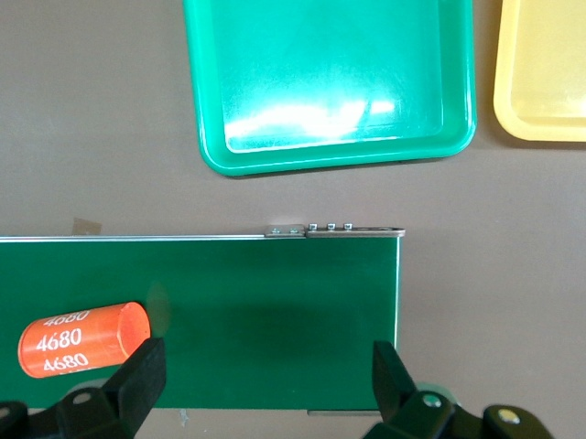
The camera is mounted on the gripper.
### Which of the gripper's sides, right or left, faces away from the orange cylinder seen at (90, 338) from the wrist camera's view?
right

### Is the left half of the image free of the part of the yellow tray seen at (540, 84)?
yes

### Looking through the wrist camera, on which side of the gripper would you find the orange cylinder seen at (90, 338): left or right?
left

